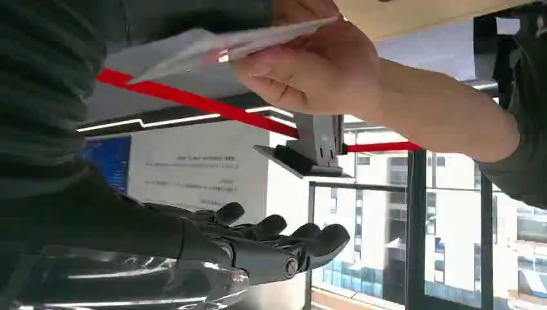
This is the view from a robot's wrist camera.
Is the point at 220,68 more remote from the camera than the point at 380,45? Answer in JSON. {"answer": true}
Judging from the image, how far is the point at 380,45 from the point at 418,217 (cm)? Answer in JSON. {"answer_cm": 191}
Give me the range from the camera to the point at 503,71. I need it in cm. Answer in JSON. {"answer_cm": 89}
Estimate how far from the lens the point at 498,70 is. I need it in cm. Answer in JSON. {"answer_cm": 89}
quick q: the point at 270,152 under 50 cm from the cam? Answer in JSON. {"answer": false}
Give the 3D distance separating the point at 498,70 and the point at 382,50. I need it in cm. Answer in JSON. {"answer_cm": 143}
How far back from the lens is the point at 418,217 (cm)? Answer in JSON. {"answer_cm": 302}
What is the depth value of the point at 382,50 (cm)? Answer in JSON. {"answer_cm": 220}
